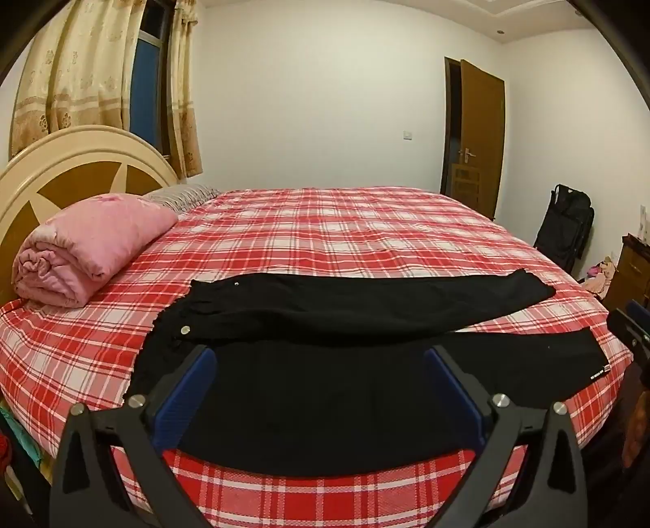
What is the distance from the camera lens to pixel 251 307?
1.319 feet

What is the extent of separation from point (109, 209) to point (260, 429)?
2.274ft

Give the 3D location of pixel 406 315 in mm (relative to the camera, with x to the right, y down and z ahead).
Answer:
(152, 67, 409)

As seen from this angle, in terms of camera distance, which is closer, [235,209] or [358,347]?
[358,347]

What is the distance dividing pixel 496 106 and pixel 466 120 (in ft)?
2.000

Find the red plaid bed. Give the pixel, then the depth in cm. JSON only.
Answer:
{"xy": [325, 232], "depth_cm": 78.2}

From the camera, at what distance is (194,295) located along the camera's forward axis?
42.6 cm

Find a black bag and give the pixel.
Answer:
(567, 228)

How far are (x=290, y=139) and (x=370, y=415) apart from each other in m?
2.317

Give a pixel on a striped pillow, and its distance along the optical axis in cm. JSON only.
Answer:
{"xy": [183, 195], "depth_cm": 106.6}

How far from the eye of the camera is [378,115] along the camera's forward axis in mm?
1975

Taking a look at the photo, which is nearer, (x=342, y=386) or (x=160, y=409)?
(x=160, y=409)

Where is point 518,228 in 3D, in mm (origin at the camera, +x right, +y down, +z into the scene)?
(2288, -556, 2112)

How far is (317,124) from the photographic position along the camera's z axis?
1997 mm

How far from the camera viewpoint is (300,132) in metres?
2.022

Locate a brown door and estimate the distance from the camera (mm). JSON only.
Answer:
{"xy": [479, 134], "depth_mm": 1880}

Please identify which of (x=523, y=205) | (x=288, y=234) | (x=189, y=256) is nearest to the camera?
(x=189, y=256)

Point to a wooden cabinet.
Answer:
(630, 268)

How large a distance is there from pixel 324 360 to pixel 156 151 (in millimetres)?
1645

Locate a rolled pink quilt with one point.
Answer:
(89,248)

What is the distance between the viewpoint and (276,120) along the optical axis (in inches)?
76.45

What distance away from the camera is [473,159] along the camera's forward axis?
199.1cm

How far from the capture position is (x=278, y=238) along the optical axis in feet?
2.334
